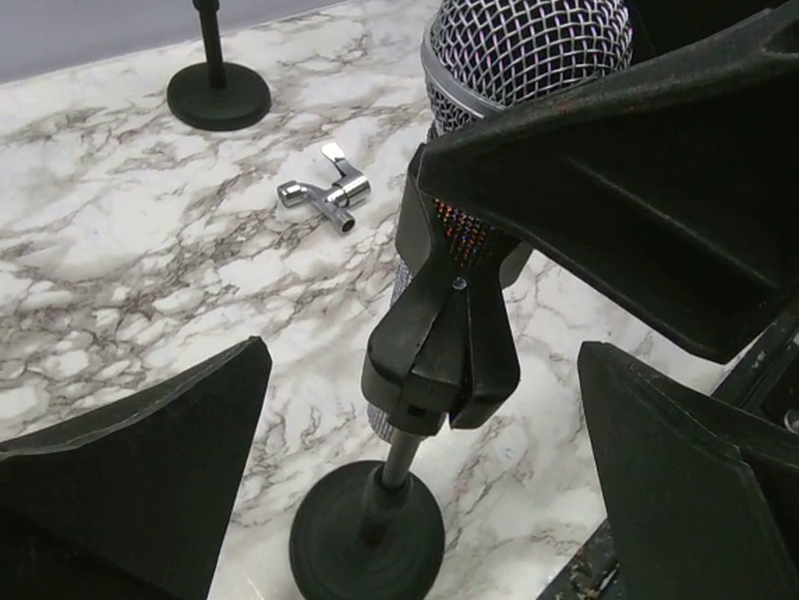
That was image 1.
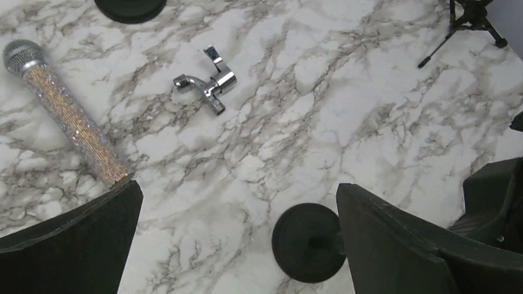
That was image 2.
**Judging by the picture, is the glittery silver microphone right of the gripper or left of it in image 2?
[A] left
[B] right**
A

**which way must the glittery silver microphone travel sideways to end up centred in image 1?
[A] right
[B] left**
B

